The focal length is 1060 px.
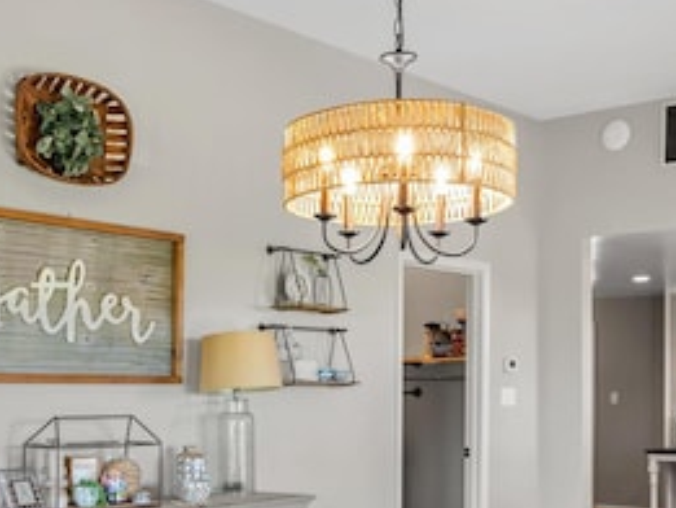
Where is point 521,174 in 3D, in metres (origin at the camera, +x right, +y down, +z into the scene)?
(1.14, -0.48, 6.76)

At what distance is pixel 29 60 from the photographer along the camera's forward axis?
4171mm

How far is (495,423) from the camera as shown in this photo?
6413mm

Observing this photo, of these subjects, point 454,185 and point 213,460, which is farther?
point 213,460

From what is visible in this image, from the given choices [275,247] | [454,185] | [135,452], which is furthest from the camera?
[275,247]

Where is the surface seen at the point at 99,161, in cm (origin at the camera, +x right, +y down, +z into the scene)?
(-96, -37, 431)

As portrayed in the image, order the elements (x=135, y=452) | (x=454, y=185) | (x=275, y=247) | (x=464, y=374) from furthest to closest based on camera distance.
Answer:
(x=464, y=374), (x=275, y=247), (x=135, y=452), (x=454, y=185)

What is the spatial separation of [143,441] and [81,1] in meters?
1.81

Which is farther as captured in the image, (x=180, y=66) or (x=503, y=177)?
(x=180, y=66)

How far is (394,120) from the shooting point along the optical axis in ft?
8.25

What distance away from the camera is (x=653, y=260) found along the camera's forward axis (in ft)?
26.3

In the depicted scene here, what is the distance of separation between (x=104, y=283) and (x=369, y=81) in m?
2.09

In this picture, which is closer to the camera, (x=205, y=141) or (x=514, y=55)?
(x=205, y=141)

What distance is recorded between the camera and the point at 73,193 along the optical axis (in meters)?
4.26

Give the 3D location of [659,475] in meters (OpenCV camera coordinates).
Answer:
(2.99, 2.07, 9.86)

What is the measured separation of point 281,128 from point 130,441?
175 cm

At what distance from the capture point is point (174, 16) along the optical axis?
476cm

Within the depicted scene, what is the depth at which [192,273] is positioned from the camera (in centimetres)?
470

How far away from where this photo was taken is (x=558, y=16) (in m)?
5.14

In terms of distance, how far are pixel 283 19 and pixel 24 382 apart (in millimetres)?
2192

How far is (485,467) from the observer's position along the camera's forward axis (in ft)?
20.6

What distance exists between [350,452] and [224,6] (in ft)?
7.39

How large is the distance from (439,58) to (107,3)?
1.95 metres
